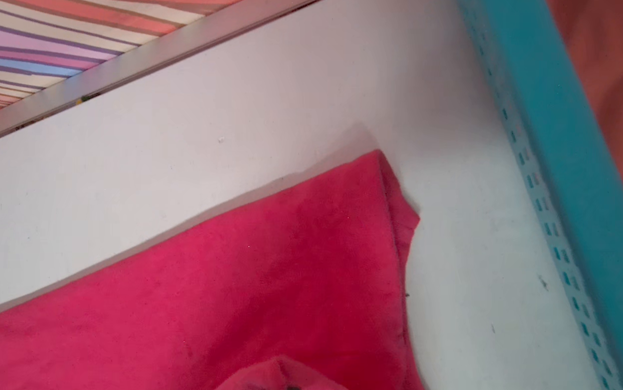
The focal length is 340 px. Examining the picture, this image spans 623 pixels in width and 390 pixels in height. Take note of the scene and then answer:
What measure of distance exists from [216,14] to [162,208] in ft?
0.45

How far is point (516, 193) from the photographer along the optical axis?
182 mm

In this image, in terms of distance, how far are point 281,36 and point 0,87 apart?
243mm

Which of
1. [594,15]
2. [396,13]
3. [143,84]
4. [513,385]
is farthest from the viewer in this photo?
[143,84]

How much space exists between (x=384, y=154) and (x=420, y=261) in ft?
0.19

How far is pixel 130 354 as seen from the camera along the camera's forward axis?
0.21m

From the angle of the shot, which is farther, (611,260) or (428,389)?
(428,389)

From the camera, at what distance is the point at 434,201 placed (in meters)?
0.19

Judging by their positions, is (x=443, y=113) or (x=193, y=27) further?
(x=193, y=27)

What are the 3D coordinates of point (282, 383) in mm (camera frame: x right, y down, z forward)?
(-10, 55, 102)

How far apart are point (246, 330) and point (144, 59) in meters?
0.20

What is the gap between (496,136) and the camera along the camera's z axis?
18.7 cm

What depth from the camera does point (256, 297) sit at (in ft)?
0.66

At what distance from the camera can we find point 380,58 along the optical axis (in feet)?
0.67

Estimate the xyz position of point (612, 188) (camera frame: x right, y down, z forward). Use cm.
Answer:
(6.6, -0.1, 8.1)

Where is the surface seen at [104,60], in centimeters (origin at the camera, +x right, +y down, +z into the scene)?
(-16.8, -10.1, 26.1)

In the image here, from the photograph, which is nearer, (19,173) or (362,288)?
(362,288)

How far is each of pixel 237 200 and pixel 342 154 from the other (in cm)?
7.1

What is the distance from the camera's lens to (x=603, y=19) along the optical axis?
0.14 metres

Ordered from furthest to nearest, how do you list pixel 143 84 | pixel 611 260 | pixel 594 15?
1. pixel 143 84
2. pixel 594 15
3. pixel 611 260

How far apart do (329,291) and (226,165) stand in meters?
0.10

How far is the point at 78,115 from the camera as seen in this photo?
0.24 meters

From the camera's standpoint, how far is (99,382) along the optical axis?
0.693 ft
